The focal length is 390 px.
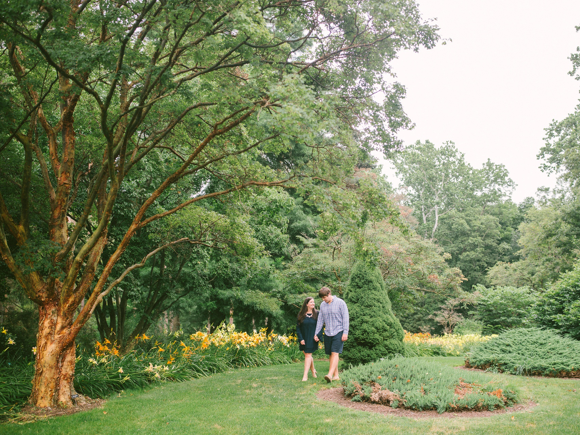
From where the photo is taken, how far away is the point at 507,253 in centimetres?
3143

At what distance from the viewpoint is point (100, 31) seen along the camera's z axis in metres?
7.20

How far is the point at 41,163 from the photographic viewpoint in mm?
6345

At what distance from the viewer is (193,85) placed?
8.99 metres

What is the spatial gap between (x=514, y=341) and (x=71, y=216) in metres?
10.5

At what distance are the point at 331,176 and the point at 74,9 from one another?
4.70 m

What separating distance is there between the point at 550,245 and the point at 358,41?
58.6 feet

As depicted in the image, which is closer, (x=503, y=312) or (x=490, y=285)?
(x=503, y=312)

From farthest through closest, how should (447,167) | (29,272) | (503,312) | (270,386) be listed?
(447,167) > (503,312) > (270,386) > (29,272)

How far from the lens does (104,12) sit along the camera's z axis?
7.70 m

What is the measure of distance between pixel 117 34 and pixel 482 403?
22.4ft

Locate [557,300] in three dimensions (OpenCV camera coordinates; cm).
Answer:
(654, 202, 931)

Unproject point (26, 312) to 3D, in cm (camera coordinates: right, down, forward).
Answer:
(-728, 263, 1097)

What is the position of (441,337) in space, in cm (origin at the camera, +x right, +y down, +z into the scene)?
(589, 464, 1488)

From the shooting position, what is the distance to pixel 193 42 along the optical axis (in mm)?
5803

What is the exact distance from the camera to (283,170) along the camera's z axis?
28.9ft

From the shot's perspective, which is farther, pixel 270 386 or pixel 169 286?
pixel 169 286

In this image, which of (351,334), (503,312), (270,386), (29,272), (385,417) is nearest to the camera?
(385,417)

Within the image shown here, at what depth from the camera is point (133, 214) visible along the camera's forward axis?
31.6 ft

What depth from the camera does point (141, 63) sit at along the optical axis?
19.7 ft

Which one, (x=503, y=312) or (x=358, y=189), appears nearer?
(x=358, y=189)

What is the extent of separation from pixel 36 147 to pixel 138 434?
477 centimetres

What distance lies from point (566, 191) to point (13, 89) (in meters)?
26.3
